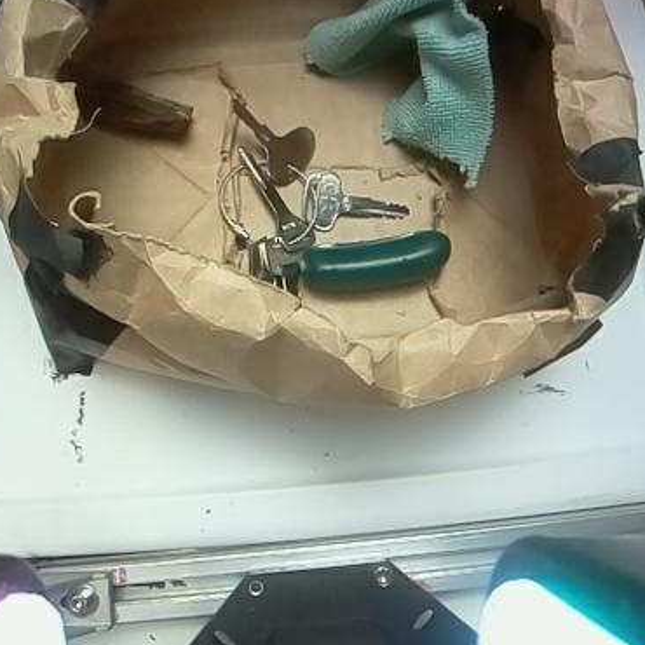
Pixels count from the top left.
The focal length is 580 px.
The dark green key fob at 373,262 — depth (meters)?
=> That's 0.280 meters.
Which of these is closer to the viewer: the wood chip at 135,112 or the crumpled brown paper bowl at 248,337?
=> The closer one is the crumpled brown paper bowl.
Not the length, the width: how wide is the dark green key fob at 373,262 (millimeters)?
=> I'd say 24 millimeters.
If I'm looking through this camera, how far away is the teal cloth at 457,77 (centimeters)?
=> 25.1 centimeters, roughly.
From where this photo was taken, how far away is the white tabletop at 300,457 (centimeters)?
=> 29.3 centimeters.
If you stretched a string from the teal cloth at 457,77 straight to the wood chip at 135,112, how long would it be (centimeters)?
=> About 15.6 centimeters.
